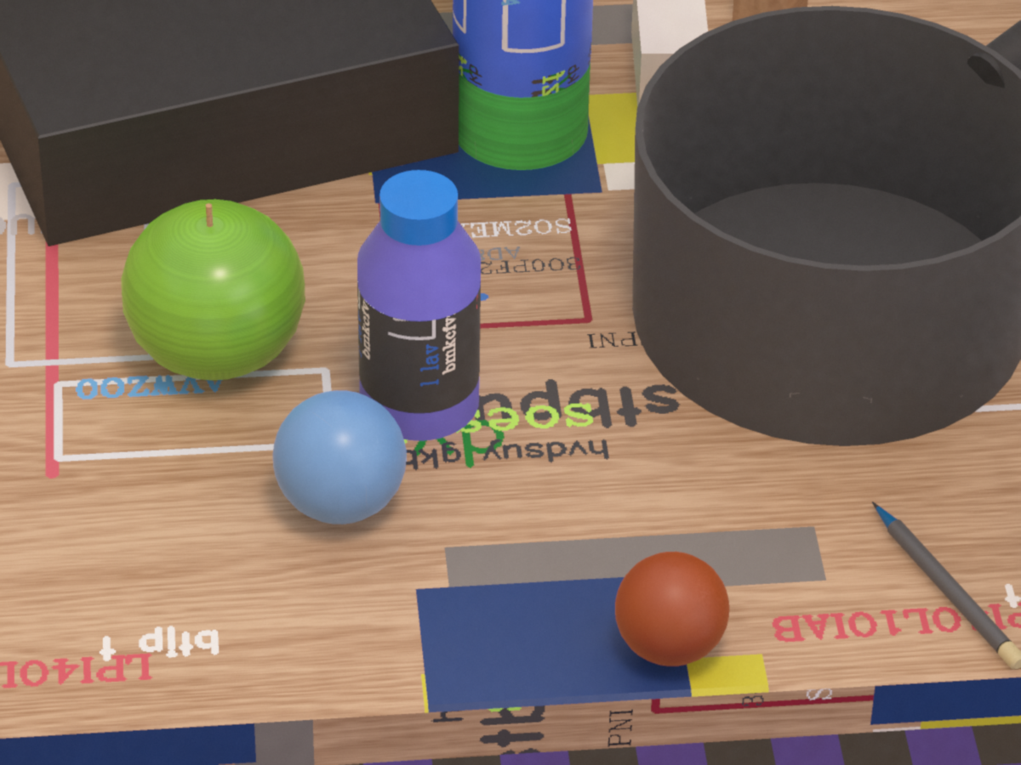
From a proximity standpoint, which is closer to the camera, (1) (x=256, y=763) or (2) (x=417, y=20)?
(1) (x=256, y=763)

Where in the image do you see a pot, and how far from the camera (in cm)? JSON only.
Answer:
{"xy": [835, 186], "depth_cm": 155.7}

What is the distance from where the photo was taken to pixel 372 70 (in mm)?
1528

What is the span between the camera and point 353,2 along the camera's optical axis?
1.557m

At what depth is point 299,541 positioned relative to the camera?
4.587 ft

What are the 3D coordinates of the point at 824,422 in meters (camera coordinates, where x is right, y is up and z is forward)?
(0.125, -0.016, 1.434)

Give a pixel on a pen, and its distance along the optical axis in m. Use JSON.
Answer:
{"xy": [951, 589], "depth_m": 1.375}

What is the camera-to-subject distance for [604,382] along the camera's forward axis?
1469mm

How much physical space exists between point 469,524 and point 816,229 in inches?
9.06

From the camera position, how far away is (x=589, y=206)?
1.552m

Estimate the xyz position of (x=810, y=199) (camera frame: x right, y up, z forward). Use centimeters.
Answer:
(12.9, 7.9, 155.1)

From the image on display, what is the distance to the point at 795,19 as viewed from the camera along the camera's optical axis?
1.501 m

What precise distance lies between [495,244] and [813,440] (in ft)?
0.580

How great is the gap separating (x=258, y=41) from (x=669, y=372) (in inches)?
9.21

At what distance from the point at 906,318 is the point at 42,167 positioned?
0.368 metres

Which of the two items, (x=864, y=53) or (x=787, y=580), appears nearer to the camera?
(x=787, y=580)

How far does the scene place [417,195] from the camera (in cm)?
138.6

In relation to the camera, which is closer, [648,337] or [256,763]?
[256,763]

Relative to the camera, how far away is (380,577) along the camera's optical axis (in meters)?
1.384
